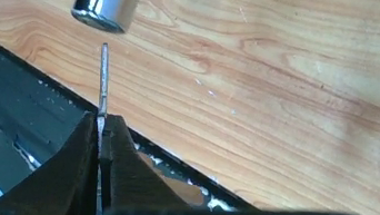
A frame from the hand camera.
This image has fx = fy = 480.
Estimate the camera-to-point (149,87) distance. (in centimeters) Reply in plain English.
It's about 29.1 centimeters away.

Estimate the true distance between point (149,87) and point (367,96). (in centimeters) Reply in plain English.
Close to 12.9 centimeters.

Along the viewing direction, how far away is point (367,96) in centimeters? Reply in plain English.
About 20.6 centimeters.

